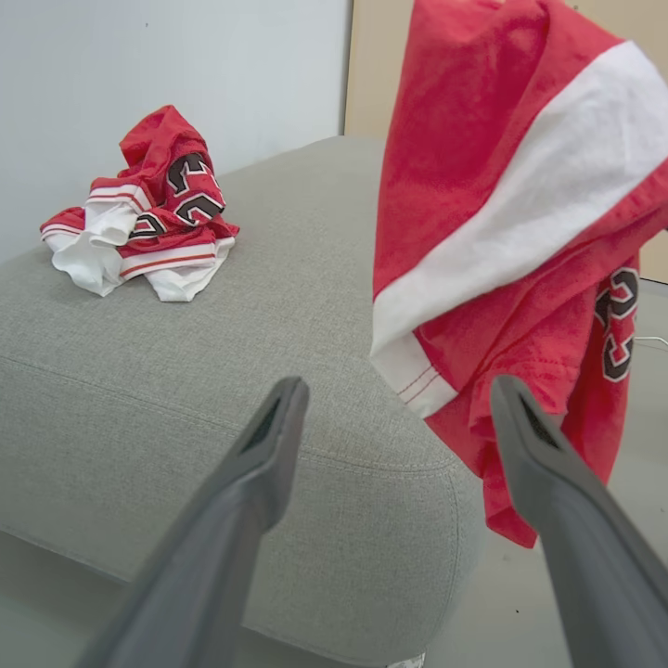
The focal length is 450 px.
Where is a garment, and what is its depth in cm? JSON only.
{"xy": [549, 156], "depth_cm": 14.5}
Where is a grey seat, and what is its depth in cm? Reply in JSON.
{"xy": [87, 392], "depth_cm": 35.1}
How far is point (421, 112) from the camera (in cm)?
15.9
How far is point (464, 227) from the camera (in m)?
0.160
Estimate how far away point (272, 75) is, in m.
1.064
